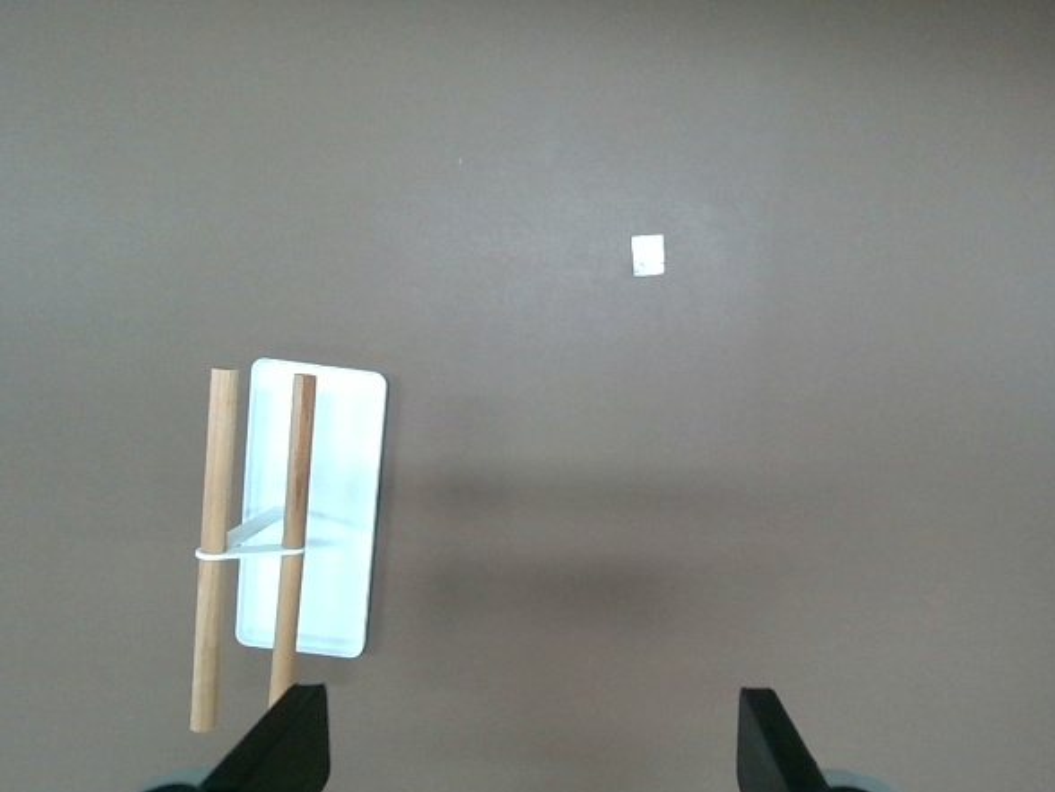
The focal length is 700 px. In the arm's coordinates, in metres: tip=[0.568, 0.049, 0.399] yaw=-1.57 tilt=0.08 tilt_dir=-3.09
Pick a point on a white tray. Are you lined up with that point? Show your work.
White tray: pixel (343, 505)
Where the gripper would land: (565, 433)
Error right in the picture ≈ -0.182 m
Error up in the picture ≈ -0.055 m
Picture right, in the arm's axes = (cos(yaw), sin(yaw)) = (cos(-1.57), sin(-1.57)) = (0.001, -1.000)
Picture up, in the arm's axes = (-sin(yaw), cos(yaw)) = (1.000, 0.001)
Move = error right * picture right + error up * picture up = -0.182 * (0.001, -1.000) + (-0.055) * (1.000, 0.001) = (-0.055, 0.182) m
Target = tip + move = (0.568, 0.049) + (-0.055, 0.182) = (0.513, 0.231) m
Length of the move = sqrt((-0.055)^2 + 0.182^2) = 0.190 m
Lined up (within 0.02 m)? 0.190 >= 0.02, so no
